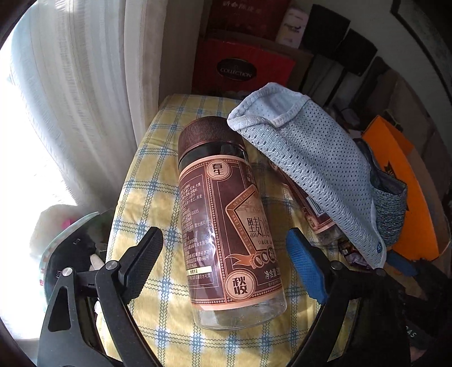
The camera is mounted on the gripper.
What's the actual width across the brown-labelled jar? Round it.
~6 centimeters
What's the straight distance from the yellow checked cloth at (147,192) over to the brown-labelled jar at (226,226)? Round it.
~10 centimeters
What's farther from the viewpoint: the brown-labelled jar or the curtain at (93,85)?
The curtain
